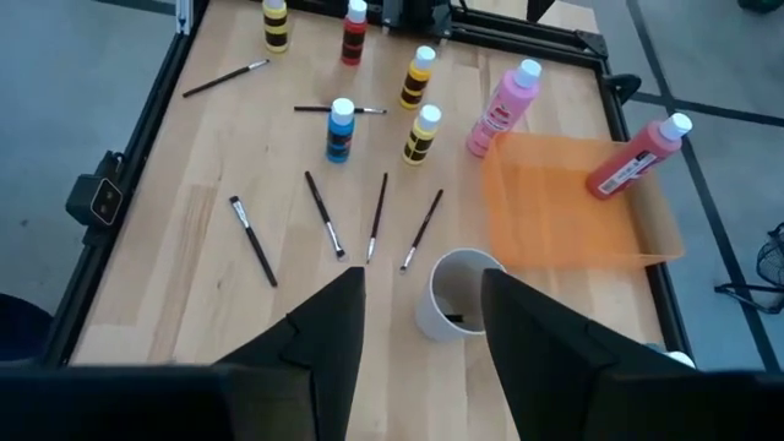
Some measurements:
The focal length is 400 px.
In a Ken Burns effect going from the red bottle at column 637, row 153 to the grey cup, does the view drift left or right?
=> left
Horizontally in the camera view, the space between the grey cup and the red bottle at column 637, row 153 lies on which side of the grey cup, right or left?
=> right
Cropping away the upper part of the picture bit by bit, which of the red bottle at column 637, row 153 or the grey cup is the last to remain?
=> the grey cup
